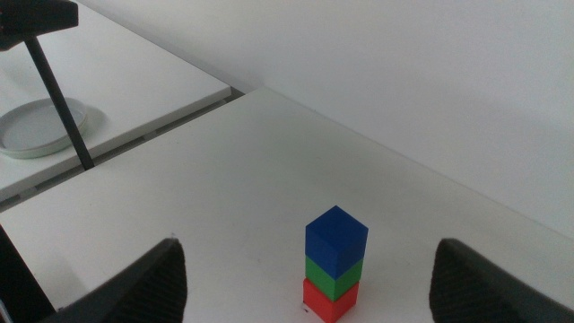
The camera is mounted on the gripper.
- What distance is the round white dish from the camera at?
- 0.839 m
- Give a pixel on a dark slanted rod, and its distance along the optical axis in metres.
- (58, 100), 0.670 m
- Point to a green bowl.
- I can't spot any green bowl.
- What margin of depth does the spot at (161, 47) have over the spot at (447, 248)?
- 1.172 m
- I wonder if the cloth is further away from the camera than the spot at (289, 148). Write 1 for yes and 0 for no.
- I can't find the cloth in this picture.
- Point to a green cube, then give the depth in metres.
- (334, 288), 0.468 m
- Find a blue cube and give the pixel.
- (336, 240)
